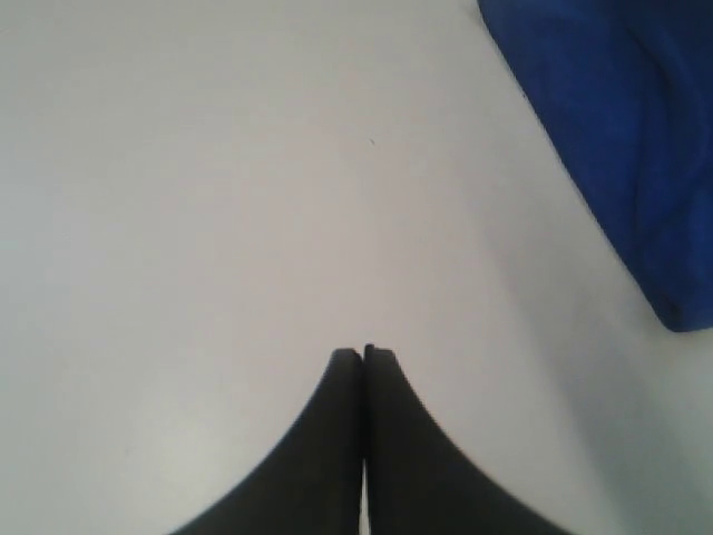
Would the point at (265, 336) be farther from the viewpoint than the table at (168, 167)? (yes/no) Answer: no
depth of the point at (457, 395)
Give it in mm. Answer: Roughly 352 mm.
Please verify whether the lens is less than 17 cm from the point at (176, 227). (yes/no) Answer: no
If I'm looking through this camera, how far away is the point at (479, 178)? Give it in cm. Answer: Somewhere near 41.8 cm.
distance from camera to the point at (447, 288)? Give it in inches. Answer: Looks like 15.1 in.
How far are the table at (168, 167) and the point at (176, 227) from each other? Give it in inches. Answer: About 2.2 in apart.
